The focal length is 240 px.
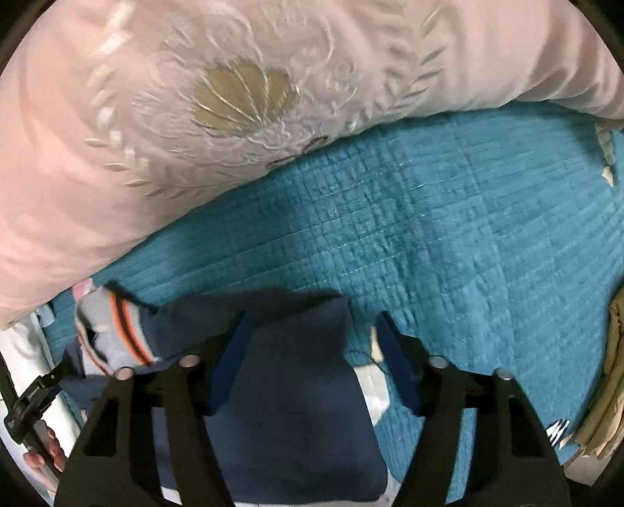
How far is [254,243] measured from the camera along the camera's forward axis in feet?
0.53

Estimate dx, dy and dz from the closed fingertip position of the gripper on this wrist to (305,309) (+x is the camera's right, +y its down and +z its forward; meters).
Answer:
(-0.005, -0.002, 0.020)

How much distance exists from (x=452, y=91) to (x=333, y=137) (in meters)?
0.06

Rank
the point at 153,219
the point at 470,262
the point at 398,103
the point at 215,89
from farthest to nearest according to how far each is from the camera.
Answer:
the point at 470,262 → the point at 153,219 → the point at 398,103 → the point at 215,89

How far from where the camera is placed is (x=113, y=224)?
0.09 meters

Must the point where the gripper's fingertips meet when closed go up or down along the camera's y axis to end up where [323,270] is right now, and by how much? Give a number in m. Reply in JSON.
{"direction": "up", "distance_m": 0.027}

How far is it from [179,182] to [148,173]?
0.050ft

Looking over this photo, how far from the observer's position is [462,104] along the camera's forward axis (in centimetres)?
8.0

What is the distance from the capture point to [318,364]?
0.14m

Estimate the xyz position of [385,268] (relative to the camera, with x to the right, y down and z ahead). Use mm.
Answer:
(47, 8, 147)

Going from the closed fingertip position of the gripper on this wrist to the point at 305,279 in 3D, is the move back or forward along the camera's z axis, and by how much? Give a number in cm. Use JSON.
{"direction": "forward", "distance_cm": 2.4}

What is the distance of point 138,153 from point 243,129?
0.04 m

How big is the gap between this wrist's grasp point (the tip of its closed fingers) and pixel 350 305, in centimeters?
3.1

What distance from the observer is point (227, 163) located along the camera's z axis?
0.280 feet

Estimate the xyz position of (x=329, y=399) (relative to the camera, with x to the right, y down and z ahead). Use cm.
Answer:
(1.2, 9.3, 13.5)

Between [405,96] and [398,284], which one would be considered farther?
[398,284]

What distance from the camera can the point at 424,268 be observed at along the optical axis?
14.2 centimetres

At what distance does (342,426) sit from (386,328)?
89 mm

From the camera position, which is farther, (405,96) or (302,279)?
(302,279)

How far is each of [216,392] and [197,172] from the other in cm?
8.2

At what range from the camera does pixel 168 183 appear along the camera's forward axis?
84 mm

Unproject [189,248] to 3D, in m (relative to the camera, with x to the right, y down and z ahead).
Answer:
(-0.094, -0.005, 0.168)

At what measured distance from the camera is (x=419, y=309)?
0.464ft

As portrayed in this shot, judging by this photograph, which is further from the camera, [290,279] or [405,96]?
[290,279]

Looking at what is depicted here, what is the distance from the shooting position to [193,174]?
85 millimetres

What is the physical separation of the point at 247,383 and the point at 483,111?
0.932 ft

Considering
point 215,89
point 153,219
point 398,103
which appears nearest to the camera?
point 215,89
